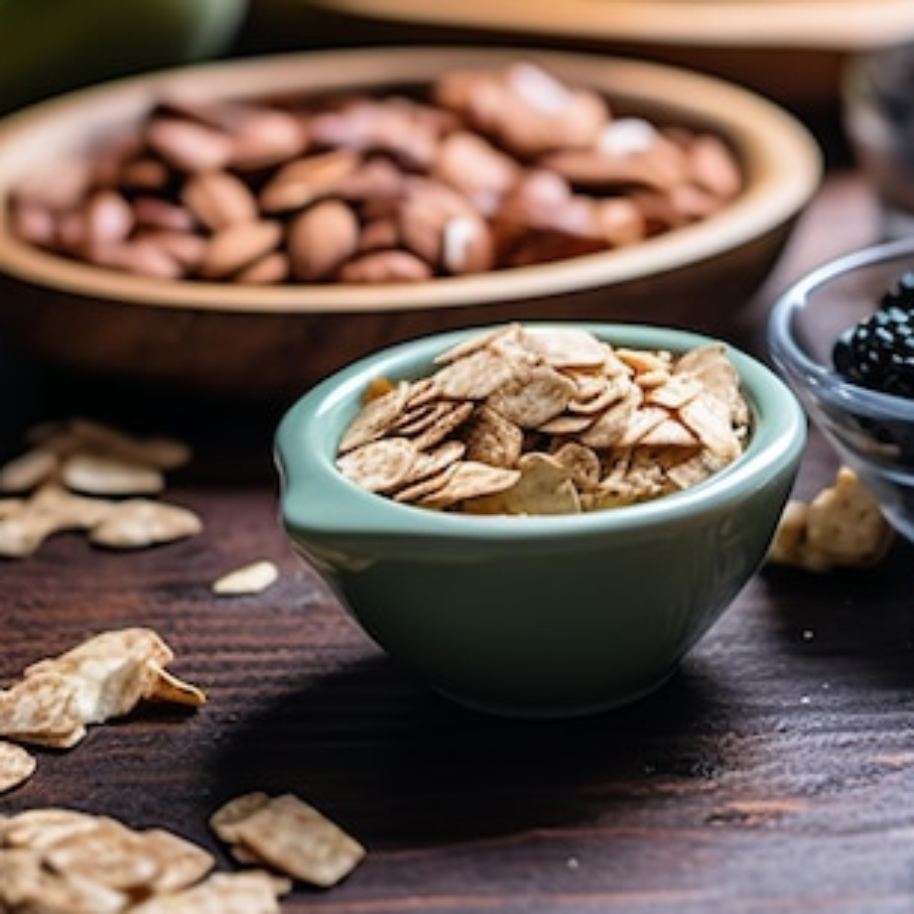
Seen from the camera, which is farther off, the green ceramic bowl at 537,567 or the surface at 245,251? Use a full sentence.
Given the green ceramic bowl at 537,567 and the surface at 245,251, the farther one from the lens is the surface at 245,251.

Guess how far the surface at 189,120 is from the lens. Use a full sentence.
The distance from the camera to the surface at 189,120 is 85.7 centimetres.

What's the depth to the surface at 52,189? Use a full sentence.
The camera is separated from the surface at 52,189 by 85.1 centimetres.

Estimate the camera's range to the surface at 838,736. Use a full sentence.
Relative to the camera, the surface at 838,736 sits at a depth of 69.7 centimetres.

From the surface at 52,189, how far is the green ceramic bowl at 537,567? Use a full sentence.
The distance from the surface at 52,189 to the green ceramic bowl at 537,567 is 20.9 centimetres.

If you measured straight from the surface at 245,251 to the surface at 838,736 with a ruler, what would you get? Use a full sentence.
The distance from the surface at 245,251 to the surface at 838,736 is 18.1 centimetres.

